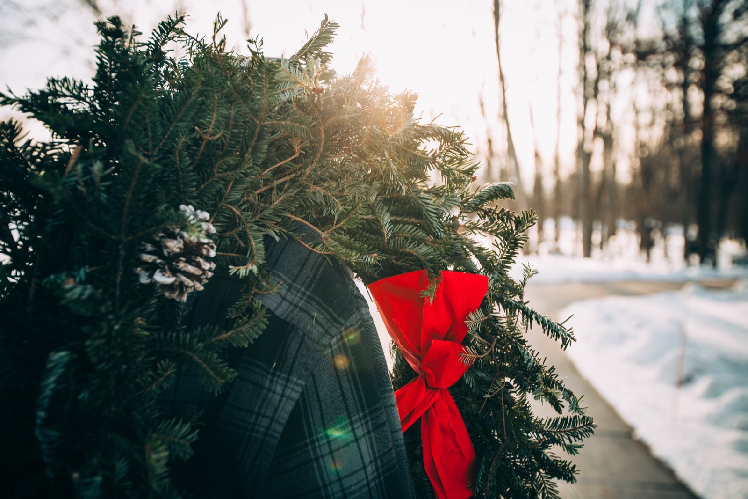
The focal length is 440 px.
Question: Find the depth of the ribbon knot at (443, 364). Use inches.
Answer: 18.7 in

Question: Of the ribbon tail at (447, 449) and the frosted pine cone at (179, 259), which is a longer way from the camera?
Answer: The ribbon tail

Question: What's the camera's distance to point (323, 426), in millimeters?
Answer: 435 mm

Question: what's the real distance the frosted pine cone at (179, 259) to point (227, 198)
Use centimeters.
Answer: 7.6 cm

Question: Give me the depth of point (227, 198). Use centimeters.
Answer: 37.9 cm

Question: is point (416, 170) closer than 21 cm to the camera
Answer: No

